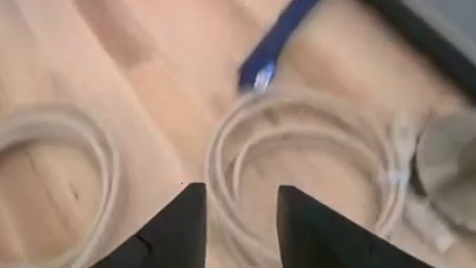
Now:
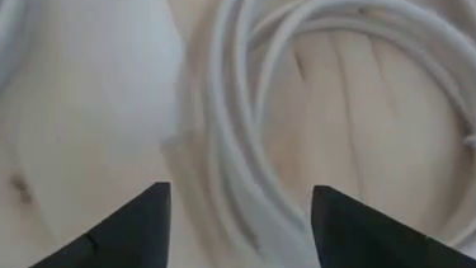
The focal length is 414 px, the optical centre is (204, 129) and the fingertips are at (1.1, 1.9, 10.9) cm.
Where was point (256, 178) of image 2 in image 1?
[245, 232]
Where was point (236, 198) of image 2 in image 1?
[240, 244]
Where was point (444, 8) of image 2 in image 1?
[332, 124]
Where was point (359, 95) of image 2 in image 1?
[299, 178]
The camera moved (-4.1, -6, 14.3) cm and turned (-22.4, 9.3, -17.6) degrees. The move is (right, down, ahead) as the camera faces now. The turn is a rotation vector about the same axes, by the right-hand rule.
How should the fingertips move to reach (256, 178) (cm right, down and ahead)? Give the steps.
Same point in image 1: (245, 232)
Lens distortion: small
With the camera's turn undone = (245, 232) rotated by (22.4, -9.3, 17.6) degrees = (170, 67)
Parallax in y = 67 − 178 = -111 px
Pixels from centre = 67 − 129 = -62 px
Depth = (focal length × move down − pixels from centre × move ahead) ÷ parallax = (414 × (-6) − (-62) × 14.3) ÷ (-111) = (-2484 − (-886.6)) ÷ (-111) = -1597.4 ÷ (-111) = 14.4 cm
Right of the camera = (x − centre x) × depth ÷ focal length = (256 − 204) × 14.4 ÷ 414 = 1.8 cm
Down from the camera = (y − centre y) × depth ÷ focal length = (178 − 129) × 14.4 ÷ 414 = 1.7 cm
From the fingertips = (right, down, depth) − fingertips = (1.8, 1.7, 14.4) − (1.1, 1.9, 10.9) = (0.7, -0.2, 3.5) cm
Would closing now pinch that exact spot? no
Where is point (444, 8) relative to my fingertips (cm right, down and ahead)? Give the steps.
Same point in image 1: (332, 124)
Lens distortion: small
With the camera's turn undone = (332, 124) rotated by (22.4, -9.3, 17.6) degrees = (288, -10)
Parallax in x = 288 − 444 = -156 px
Pixels from centre = 288 − 204 = 84 px
Depth = (focal length × move right − pixels from centre × move ahead) ÷ parallax = (414 × (-4.1) − 84 × 14.3) ÷ (-156) = (-1697.4 − 1201.2) ÷ (-156) = -2898.6 ÷ (-156) = 18.6 cm
Right of the camera = (x − centre x) × depth ÷ focal length = (444 − 204) × 18.6 ÷ 414 = 10.8 cm
Down from the camera = (y − centre y) × depth ÷ focal length = (8 − 129) × 18.6 ÷ 414 = -5.4 cm
From the fingertips = (right, down, depth) − fingertips = (10.8, -5.4, 18.6) − (1.1, 1.9, 10.9) = (9.7, -7.3, 7.7) cm
Would closing now pinch that exact spot? no
